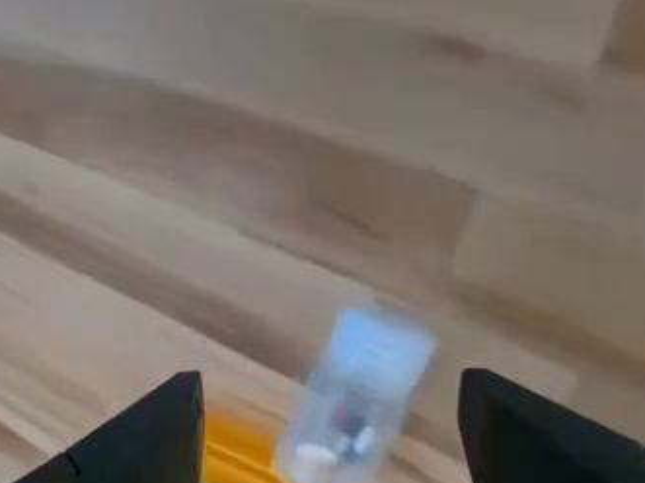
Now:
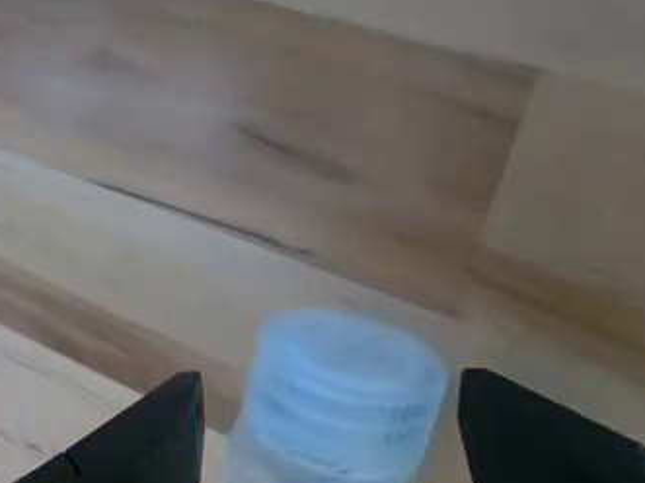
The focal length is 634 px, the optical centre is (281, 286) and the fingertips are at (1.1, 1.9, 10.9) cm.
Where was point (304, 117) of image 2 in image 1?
[356, 201]
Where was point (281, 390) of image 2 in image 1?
[338, 351]
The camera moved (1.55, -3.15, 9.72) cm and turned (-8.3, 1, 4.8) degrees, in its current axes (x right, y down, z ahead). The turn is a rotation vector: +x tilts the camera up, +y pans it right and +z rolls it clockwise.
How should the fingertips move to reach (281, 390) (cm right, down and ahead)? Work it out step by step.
Same point in image 1: (338, 351)
Lens distortion: small
With the camera's turn undone = (338, 351) rotated by (8.3, -1, -4.8) degrees = (328, 254)
Shift in y = 254 − 390 = -136 px
Pixels from centre = 254 − 286 = -32 px
Depth = (focal length × move down − pixels from centre × move ahead) ÷ shift = (634 × (-3.15) − (-32) × 9.72) ÷ (-136) = (-1997.1 − (-311.04)) ÷ (-136) = -1686.06 ÷ (-136) = 12.4 cm
Right of the camera = (x − centre x) × depth ÷ focal length = (281 − 281) × 12.4 ÷ 634 = 0.0 cm
Down from the camera = (y − centre y) × depth ÷ focal length = (390 − 286) × 12.4 ÷ 634 = 2.0 cm
Offset = (right, down, depth) − fingertips = (0.0, 2.0, 12.4) − (1.1, 1.9, 10.9) = (-1.1, 0.1, 1.5) cm
Between the fingers? maybe
